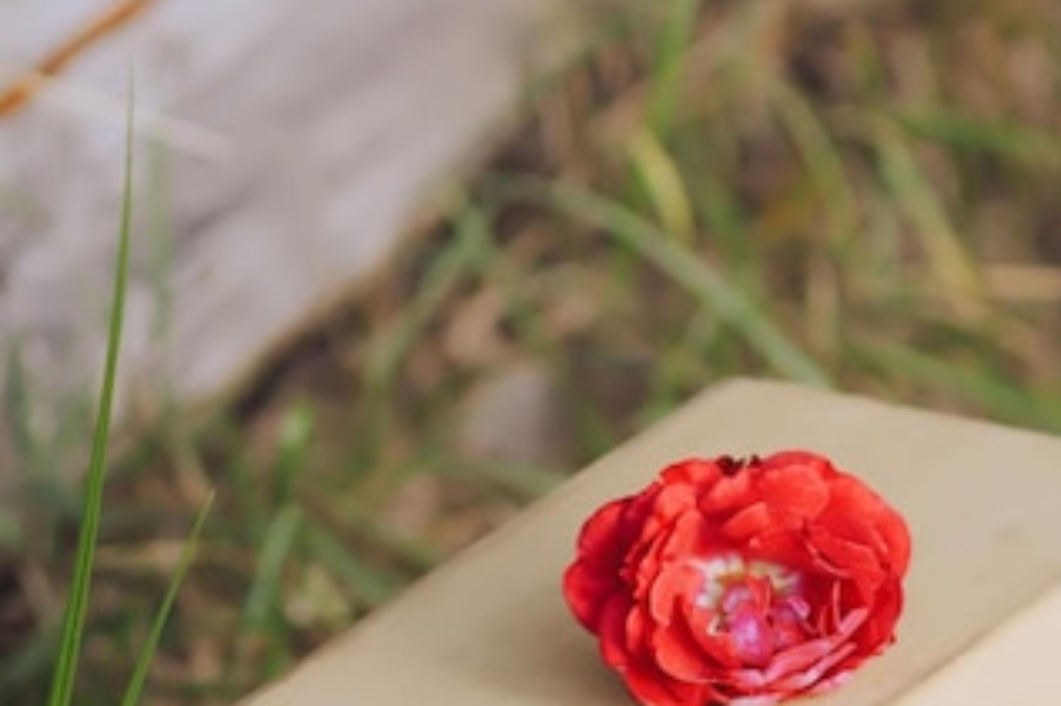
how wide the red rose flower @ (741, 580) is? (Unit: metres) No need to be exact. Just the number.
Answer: 0.06
